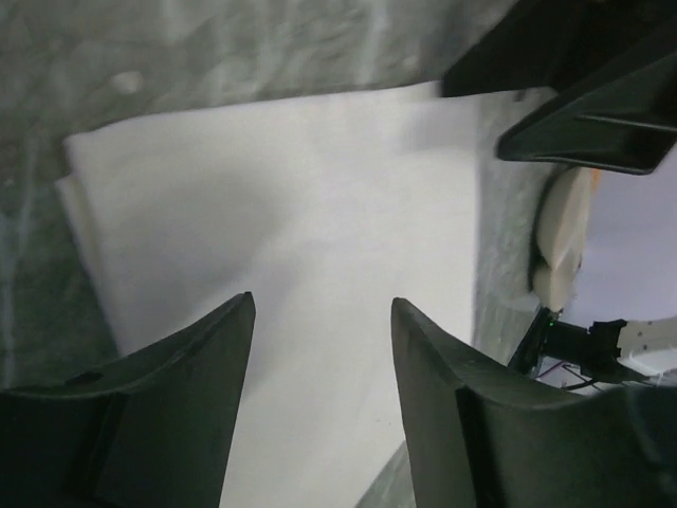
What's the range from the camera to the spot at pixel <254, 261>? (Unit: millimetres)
Roughly 184 mm from the viewpoint.
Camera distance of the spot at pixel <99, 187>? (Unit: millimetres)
The depth is 129 mm.
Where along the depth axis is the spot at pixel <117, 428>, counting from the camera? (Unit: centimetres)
It's roughly 6.1 cm from the lens.
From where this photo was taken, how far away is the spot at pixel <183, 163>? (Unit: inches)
About 5.9 in.
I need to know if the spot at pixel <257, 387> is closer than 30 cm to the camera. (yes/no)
yes
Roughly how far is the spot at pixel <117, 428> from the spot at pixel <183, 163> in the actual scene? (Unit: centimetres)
roughly 10.9 cm
